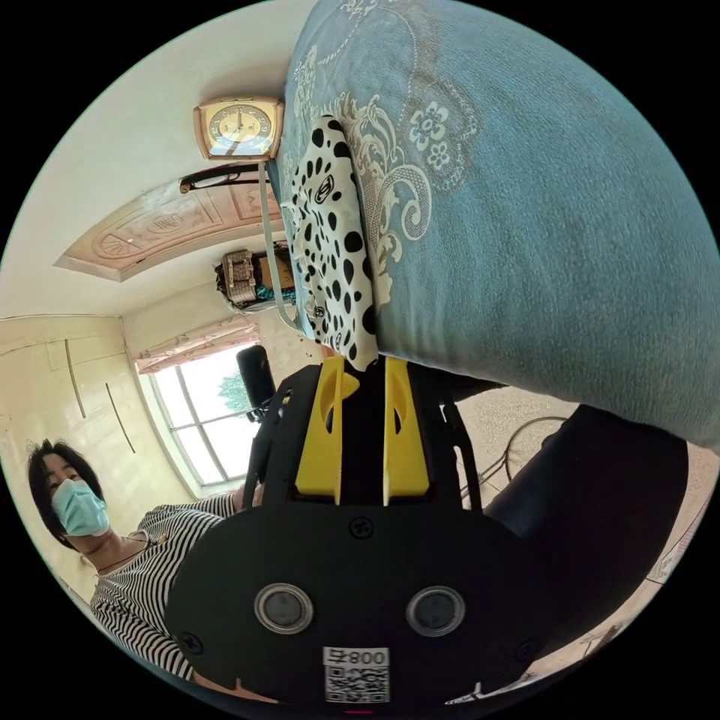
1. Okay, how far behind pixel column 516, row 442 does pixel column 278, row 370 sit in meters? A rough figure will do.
by 2.5 m
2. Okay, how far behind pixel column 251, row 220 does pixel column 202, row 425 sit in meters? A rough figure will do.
by 1.6 m
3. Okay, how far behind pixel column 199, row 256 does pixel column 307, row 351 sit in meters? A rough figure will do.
by 1.6 m
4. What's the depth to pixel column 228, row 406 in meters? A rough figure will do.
About 3.3 m from the camera.
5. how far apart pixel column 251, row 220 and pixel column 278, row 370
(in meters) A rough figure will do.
Close to 2.3 m.
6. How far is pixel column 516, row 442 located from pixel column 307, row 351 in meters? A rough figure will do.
That's roughly 3.1 m.
